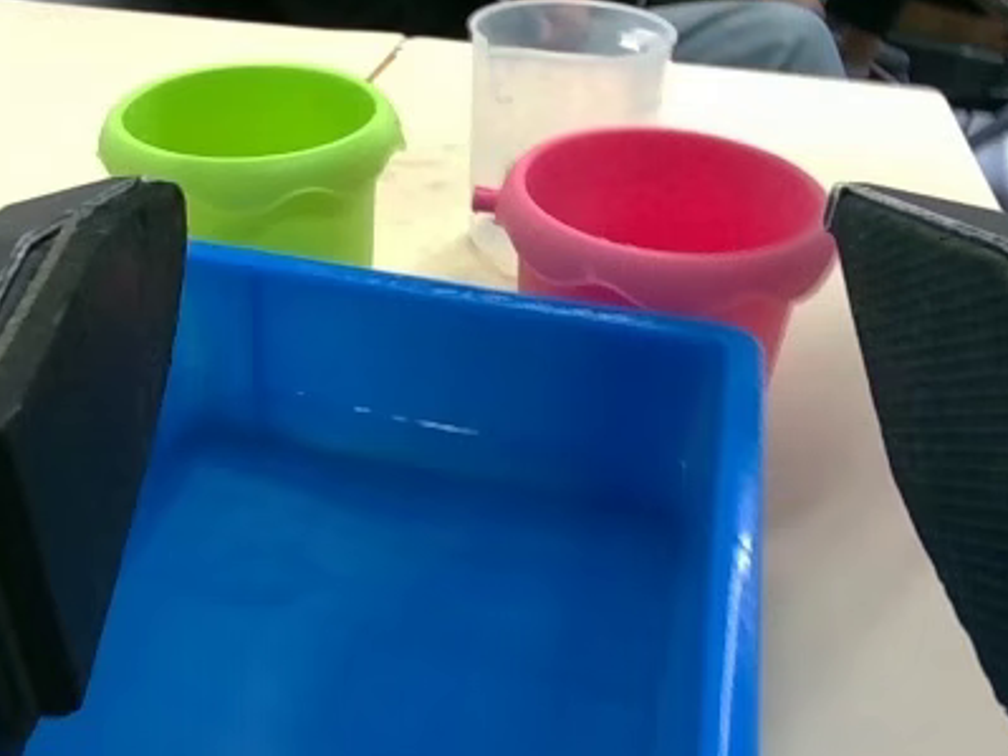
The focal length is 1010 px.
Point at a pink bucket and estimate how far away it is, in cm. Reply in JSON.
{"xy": [637, 216], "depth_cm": 40.8}
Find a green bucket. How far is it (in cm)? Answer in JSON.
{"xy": [294, 170], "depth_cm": 37.0}
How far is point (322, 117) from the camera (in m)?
0.445
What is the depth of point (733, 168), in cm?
38.7
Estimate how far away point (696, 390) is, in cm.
29.4
